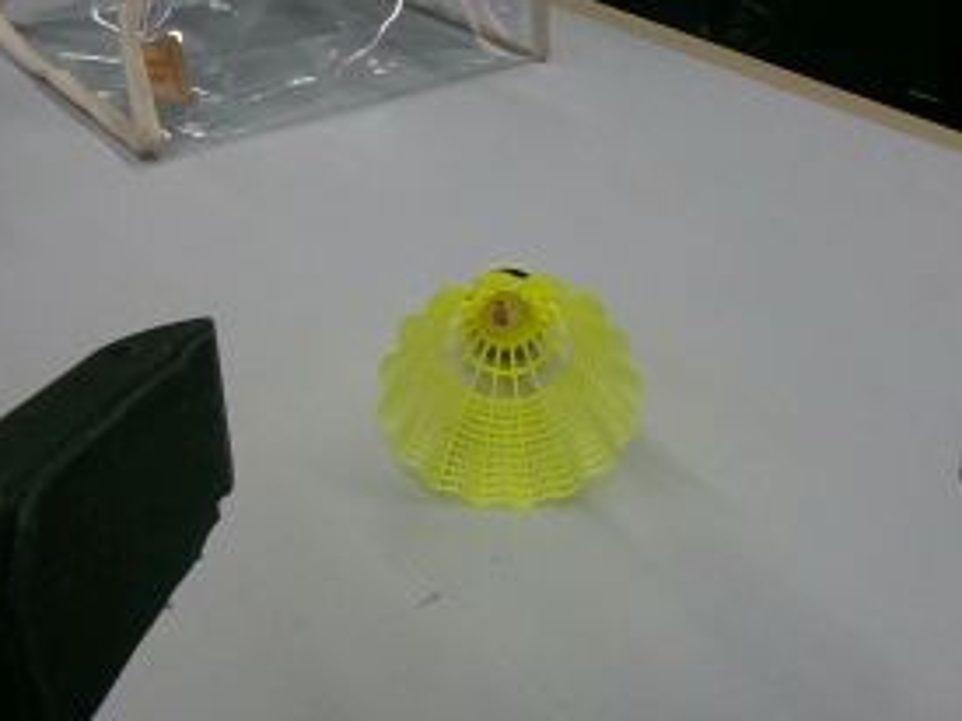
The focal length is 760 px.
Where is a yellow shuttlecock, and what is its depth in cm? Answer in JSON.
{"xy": [508, 376], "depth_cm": 23.3}
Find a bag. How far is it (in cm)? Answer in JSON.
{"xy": [169, 12], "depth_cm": 40.8}
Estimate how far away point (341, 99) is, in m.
0.395
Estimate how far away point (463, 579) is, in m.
0.182
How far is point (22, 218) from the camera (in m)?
0.286
